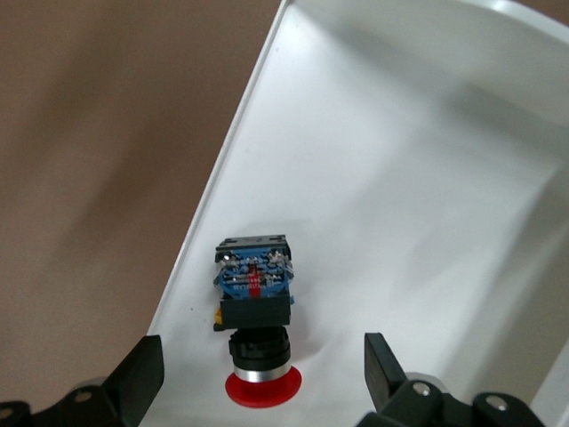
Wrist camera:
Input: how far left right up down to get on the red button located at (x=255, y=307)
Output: left by 4 mm; up by 16 mm
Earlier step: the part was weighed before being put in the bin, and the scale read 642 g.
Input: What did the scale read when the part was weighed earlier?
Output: The scale read 642 g.
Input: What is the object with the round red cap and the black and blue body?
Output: It looks like an emergency stop push button with its switch block attached.
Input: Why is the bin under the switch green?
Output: It isn't green; the bin is white.
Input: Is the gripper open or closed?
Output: The gripper is open, with its two black fingers spread apart.
